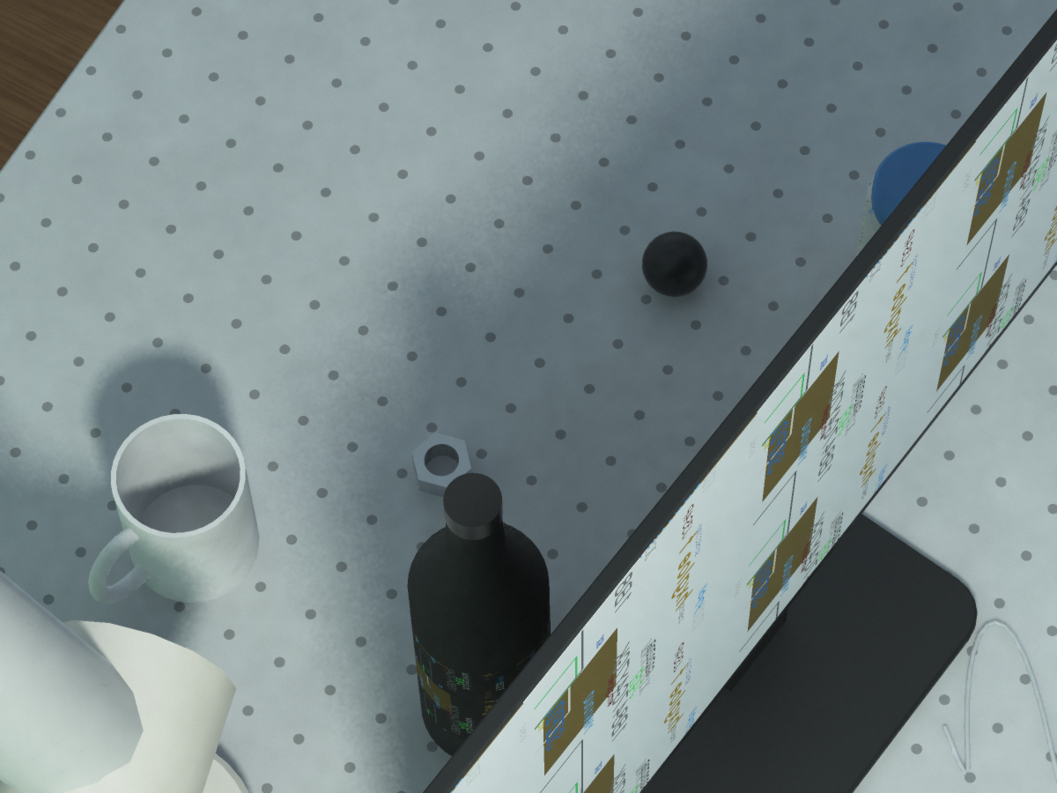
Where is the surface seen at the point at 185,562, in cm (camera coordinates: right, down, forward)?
(-19.7, 9.5, 213.8)

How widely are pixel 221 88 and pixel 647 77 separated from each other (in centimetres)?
26.7

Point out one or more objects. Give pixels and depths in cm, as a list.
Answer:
- mug (180, 513): 221.4 cm

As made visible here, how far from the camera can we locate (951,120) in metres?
2.32

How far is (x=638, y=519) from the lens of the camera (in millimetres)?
2213

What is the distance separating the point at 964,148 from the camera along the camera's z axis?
1.80 meters

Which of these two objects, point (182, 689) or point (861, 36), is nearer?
point (182, 689)

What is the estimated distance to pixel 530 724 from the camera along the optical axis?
68.04 inches

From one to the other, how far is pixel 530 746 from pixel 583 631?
0.08m

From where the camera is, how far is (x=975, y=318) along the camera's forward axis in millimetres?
2070

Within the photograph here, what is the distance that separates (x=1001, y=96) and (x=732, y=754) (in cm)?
49.6

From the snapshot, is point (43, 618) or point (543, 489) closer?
point (43, 618)

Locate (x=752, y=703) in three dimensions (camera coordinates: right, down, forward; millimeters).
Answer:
(129, 177, 2154)

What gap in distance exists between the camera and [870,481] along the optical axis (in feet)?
6.85

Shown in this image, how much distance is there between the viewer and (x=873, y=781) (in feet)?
7.03

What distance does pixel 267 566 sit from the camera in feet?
7.23

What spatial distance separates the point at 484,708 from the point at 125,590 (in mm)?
241

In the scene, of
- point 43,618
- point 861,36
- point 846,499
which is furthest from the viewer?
point 861,36
